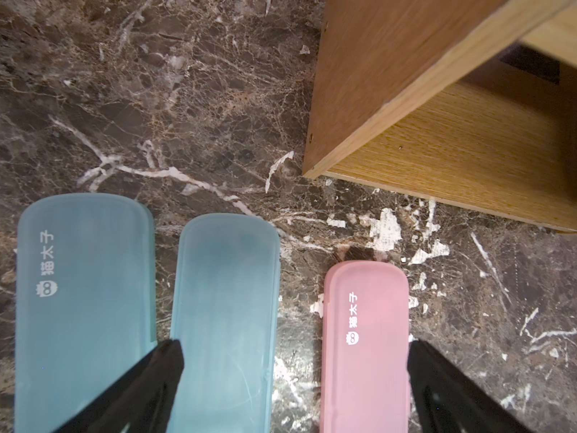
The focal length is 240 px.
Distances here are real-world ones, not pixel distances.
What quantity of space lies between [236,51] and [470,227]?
281mm

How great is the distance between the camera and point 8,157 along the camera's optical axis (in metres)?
0.172

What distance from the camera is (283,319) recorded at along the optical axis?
20.5 centimetres

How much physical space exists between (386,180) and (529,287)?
21.9 centimetres

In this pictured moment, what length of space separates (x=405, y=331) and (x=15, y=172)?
317mm

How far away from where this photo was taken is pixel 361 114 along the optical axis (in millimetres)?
114

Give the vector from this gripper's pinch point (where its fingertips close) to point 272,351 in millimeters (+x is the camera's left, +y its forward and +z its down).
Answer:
(15, 90, 46)

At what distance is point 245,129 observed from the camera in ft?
0.682

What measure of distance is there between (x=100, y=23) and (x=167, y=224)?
15.4 cm

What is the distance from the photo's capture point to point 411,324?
23.0cm

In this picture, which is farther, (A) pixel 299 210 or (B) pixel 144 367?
(A) pixel 299 210

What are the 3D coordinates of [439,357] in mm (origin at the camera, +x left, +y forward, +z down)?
(-52, 82, 45)

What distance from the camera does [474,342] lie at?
0.801 ft

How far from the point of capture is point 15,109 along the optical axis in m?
0.174

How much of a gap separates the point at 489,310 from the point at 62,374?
0.367 m

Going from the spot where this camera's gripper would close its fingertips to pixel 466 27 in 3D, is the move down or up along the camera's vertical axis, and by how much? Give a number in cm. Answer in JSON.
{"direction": "up", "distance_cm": 9.6}

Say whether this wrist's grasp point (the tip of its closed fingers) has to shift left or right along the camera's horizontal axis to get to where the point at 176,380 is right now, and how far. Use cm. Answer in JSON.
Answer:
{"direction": "left", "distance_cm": 4.5}

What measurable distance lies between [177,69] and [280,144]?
0.099 metres

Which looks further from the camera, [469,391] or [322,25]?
[322,25]

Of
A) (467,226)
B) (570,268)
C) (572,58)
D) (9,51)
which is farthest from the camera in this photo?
(570,268)

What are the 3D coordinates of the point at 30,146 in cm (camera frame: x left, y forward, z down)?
(18.2, 17.5, -4.6)

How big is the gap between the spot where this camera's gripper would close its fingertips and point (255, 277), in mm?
94

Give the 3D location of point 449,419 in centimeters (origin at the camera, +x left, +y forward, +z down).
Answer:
(-5.2, 7.7, 6.1)

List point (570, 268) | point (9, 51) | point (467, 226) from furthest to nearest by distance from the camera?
1. point (570, 268)
2. point (467, 226)
3. point (9, 51)

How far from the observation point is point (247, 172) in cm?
20.6

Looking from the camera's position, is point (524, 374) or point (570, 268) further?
point (570, 268)

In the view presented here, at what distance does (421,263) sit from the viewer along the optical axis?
0.237 meters
